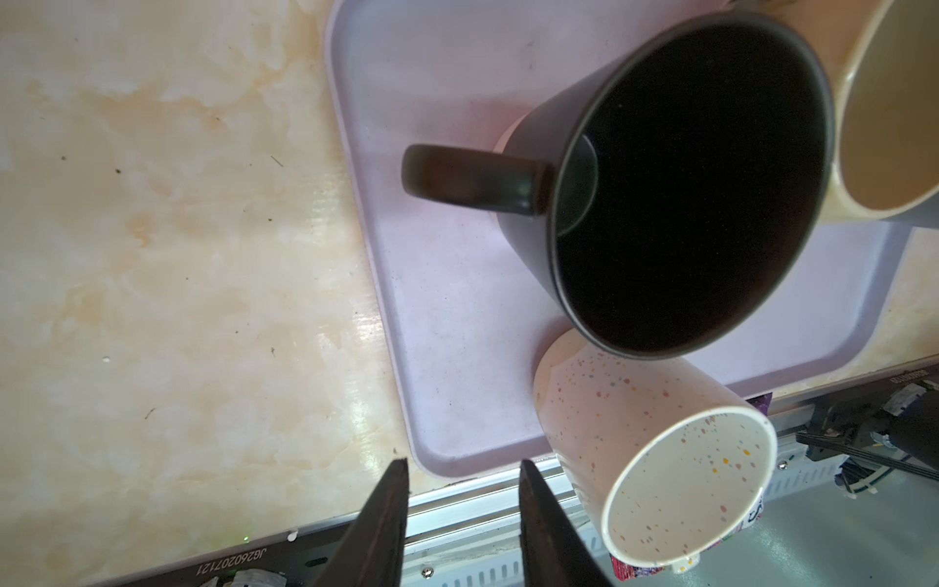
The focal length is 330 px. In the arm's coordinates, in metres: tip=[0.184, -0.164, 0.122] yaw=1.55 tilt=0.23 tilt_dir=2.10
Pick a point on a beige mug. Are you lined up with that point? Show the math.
Beige mug: at (839, 29)
Where the gripper would land: (422, 313)
Offset right in the picture ≈ 0.128 m
Offset up in the picture ≈ 0.116 m
Picture right, in the arm's axes = (cos(yaw), sin(yaw)) = (cos(1.55), sin(1.55)) = (0.021, 1.000)
Picture up, in the arm's axes = (-sin(yaw), cos(yaw)) = (-1.000, 0.021)
Move = offset right × picture right + offset up × picture up = 0.128 × (0.021, 1.000) + 0.116 × (-1.000, 0.021) = (-0.113, 0.130) m
Target = tip + move = (0.184, -0.164) + (-0.113, 0.130) = (0.071, -0.034) m
Distance to move = √((-0.113)² + 0.130²) = 0.172 m
Lined up (within 0.02 m)? 0.172 ≥ 0.02, so no
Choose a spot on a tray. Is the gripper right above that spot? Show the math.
Tray: at (438, 68)
Where the gripper would land: (422, 313)
Offset right in the picture ≈ 0.013 m
Offset up in the picture ≈ 0.118 m
Picture right, in the arm's axes = (cos(yaw), sin(yaw)) = (cos(1.55), sin(1.55)) = (0.021, 1.000)
Picture up, in the arm's axes = (-sin(yaw), cos(yaw)) = (-1.000, 0.021)
Move = offset right × picture right + offset up × picture up = 0.013 × (0.021, 1.000) + 0.118 × (-1.000, 0.021) = (-0.118, 0.015) m
Target = tip + move = (0.184, -0.164) + (-0.118, 0.015) = (0.066, -0.149) m
Distance to move = √((-0.118)² + 0.015²) = 0.119 m
Lined up (within 0.02 m)? 0.119 ≥ 0.02, so no
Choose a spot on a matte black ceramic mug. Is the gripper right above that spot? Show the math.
Matte black ceramic mug: at (722, 111)
Where the gripper would land: (422, 313)
Offset right in the picture ≈ 0.097 m
Offset up in the picture ≈ 0.094 m
Picture right, in the arm's axes = (cos(yaw), sin(yaw)) = (cos(1.55), sin(1.55)) = (0.021, 1.000)
Picture up, in the arm's axes = (-sin(yaw), cos(yaw)) = (-1.000, 0.021)
Move = offset right × picture right + offset up × picture up = 0.097 × (0.021, 1.000) + 0.094 × (-1.000, 0.021) = (-0.092, 0.099) m
Target = tip + move = (0.184, -0.164) + (-0.092, 0.099) = (0.092, -0.065) m
Distance to move = √((-0.092)² + 0.099²) = 0.135 m
Lined up (within 0.02 m)? 0.135 ≥ 0.02, so no
